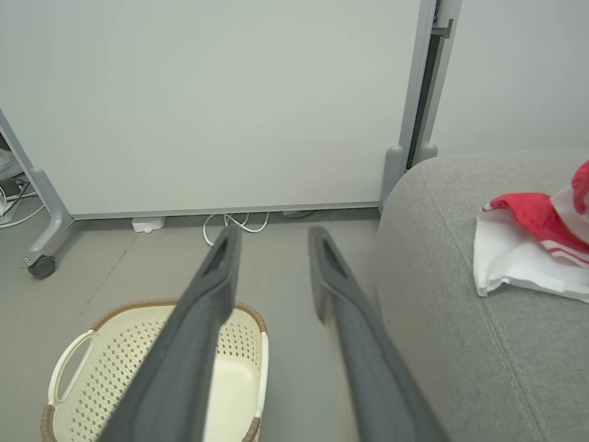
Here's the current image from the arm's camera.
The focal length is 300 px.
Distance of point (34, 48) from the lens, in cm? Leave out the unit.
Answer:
57.7
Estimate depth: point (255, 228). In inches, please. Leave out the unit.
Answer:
34.9
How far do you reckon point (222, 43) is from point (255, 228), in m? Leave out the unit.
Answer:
0.483
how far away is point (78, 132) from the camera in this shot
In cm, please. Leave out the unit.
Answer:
69.6
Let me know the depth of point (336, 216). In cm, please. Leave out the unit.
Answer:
91.7
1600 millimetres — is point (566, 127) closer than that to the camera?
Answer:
Yes.
